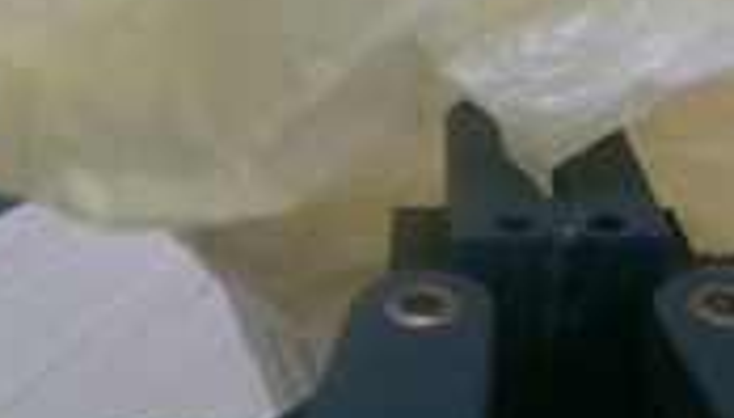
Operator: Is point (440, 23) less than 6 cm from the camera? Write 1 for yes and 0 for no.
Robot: 0
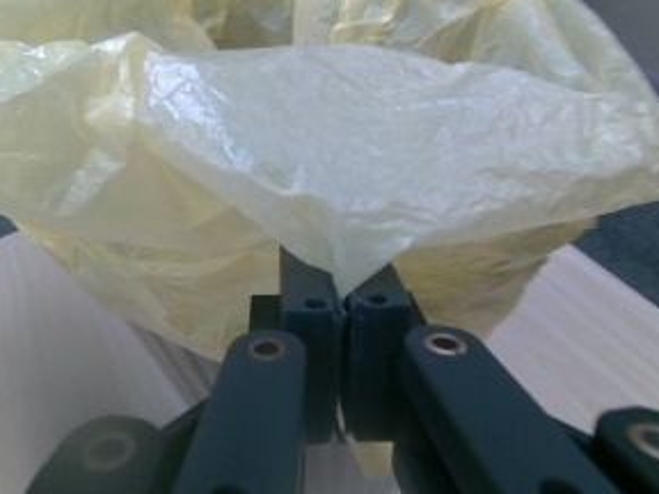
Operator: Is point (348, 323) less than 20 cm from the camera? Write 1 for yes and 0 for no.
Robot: 1
